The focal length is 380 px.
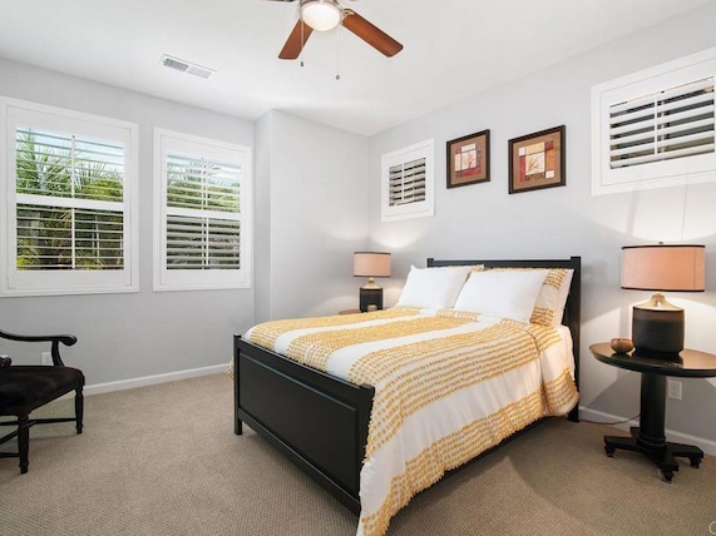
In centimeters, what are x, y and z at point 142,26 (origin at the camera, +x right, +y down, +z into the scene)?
(-152, -171, 271)

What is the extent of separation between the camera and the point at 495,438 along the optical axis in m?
2.03

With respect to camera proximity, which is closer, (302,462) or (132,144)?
(302,462)

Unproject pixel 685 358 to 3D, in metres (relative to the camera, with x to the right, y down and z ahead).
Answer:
(1.86, 0.52, 2.08)

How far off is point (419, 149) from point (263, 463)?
11.3 ft

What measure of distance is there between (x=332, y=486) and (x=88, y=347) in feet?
9.48

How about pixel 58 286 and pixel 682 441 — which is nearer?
pixel 682 441

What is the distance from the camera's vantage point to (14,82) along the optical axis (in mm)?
3184

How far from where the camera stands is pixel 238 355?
2707 mm

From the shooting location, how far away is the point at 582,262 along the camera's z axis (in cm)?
289

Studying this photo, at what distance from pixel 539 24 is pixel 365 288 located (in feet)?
9.20

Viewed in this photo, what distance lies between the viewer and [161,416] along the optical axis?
2991 millimetres

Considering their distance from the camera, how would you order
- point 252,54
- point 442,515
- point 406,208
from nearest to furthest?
point 442,515 → point 252,54 → point 406,208

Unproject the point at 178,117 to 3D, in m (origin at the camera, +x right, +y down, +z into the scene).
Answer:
(-1.85, -1.56, 3.94)

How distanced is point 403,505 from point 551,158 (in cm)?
282

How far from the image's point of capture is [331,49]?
9.63ft

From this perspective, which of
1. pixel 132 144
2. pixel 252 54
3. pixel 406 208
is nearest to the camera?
pixel 252 54

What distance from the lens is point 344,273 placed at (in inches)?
186

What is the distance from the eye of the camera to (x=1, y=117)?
122 inches

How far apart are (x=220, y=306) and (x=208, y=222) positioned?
93 centimetres

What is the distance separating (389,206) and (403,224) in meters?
0.35

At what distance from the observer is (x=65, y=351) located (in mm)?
3385

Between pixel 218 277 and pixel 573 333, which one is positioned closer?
pixel 573 333
